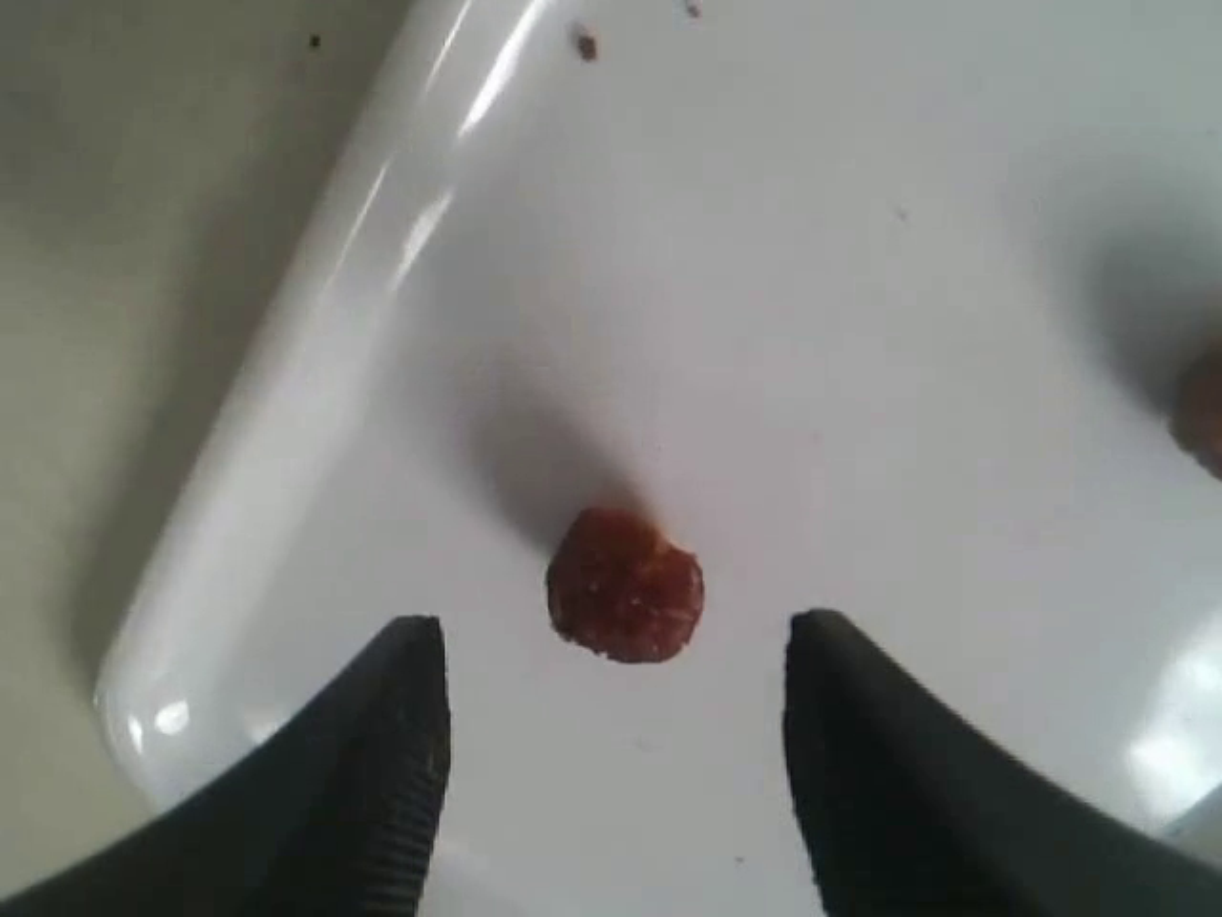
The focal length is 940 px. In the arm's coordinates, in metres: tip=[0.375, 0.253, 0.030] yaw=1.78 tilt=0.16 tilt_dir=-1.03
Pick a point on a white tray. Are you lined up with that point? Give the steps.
White tray: pixel (812, 277)
Going straight down, the gripper lands at: (640, 587)
Error right in the image ≈ 0.021 m
Error up in the image ≈ 0.043 m
Image right, in the arm's axes = (cos(yaw), sin(yaw)) = (cos(1.78), sin(1.78)) = (-0.208, 0.978)
Image up, in the arm's axes = (-sin(yaw), cos(yaw)) = (-0.978, -0.208)
Move = error right * image right + error up * image up = 0.021 * (-0.208, 0.978) + 0.043 * (-0.978, -0.208) = (-0.046, 0.012) m
Goal = tip + move = (0.375, 0.253) + (-0.046, 0.012) = (0.329, 0.265) m
Distance to move = sqrt((-0.046)^2 + 0.012^2) = 0.048 m
Lined up (within 0.02 m)? 0.048 >= 0.02, so no
